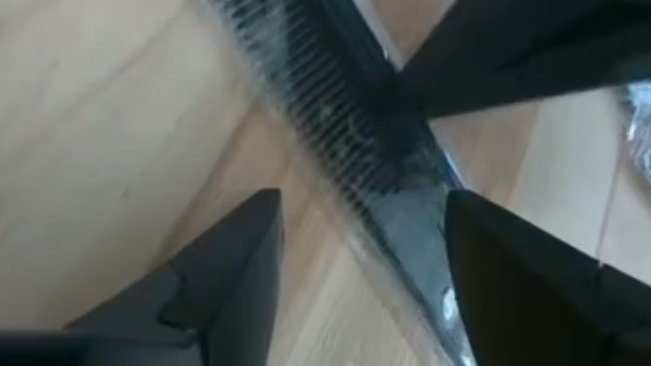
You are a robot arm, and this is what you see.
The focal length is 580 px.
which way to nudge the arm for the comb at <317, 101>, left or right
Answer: left
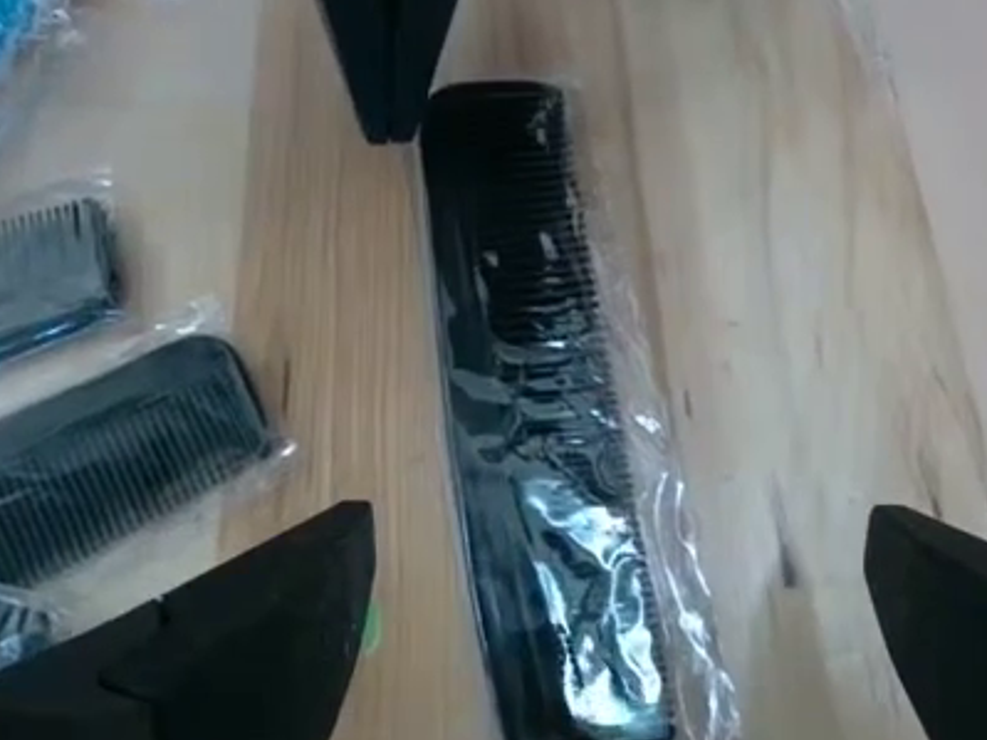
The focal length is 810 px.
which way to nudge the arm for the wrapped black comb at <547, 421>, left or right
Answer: left
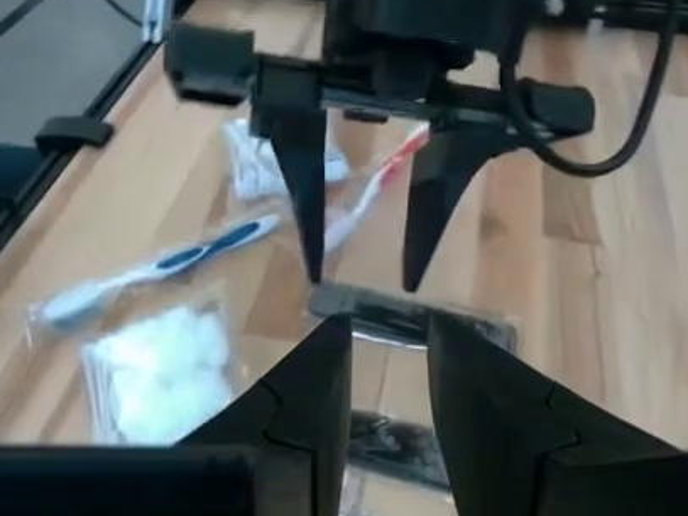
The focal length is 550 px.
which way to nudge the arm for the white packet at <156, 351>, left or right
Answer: left
